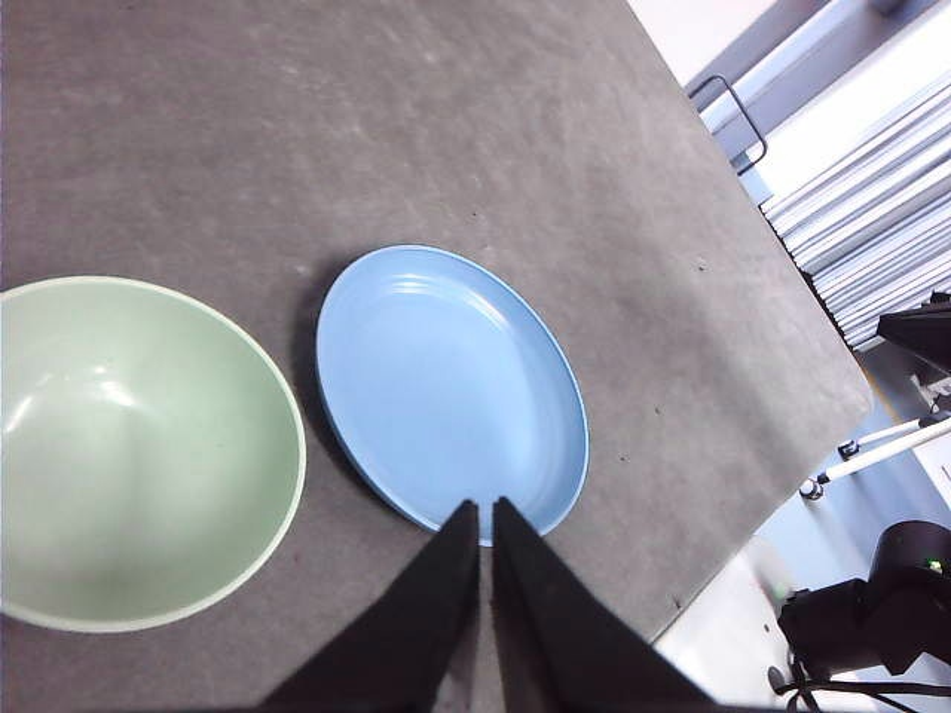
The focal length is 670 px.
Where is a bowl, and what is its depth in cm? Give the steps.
Location: (127, 447)
Opposite edges: (153, 285), (153, 627)
Apparent size = 627 - 285 = 342 px
Actual size ≈ 13.8 cm
Distance from the camera = focal length · actual size / apparent size = 670 · 13.8 / 342 = 27.0 cm
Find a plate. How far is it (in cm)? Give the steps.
Location: (448, 386)
Opposite edges: (353, 263), (547, 530)
Apparent size = √((547 - 353)² + (530 - 263)²) = 330 px
Actual size ≈ 19.4 cm
Distance from the camera = focal length · actual size / apparent size = 670 · 19.4 / 330 = 39.4 cm
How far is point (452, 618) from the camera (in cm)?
8.6
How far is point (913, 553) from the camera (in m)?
0.47
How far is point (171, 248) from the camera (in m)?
0.36
